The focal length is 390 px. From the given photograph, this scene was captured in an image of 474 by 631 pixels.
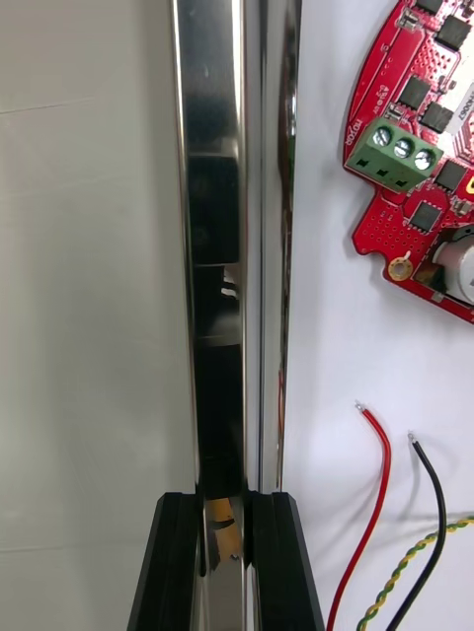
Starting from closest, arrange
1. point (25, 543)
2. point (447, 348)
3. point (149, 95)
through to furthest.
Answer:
point (149, 95) < point (447, 348) < point (25, 543)

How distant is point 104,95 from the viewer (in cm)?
9.2

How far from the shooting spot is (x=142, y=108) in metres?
0.093

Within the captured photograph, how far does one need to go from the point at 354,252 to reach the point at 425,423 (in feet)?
0.197

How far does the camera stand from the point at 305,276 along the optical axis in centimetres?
10.5

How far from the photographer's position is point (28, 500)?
12.7 centimetres

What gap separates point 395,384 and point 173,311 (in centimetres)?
6.9

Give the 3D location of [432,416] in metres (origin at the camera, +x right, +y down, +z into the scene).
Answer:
(0.063, 0.031, 0.120)

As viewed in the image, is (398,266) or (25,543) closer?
(398,266)

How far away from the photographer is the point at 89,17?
3.40 inches

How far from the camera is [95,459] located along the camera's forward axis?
12.3cm

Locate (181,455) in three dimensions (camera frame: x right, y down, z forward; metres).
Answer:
(-0.015, 0.044, 0.123)

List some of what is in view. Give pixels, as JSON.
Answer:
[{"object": "metal tray", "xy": [211, 149]}, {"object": "red cable", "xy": [383, 477]}]

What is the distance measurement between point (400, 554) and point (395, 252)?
0.362ft

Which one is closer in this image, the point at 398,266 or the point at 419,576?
the point at 398,266

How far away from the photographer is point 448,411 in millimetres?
119

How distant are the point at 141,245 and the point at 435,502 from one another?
128 mm

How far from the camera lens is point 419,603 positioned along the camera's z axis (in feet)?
0.481
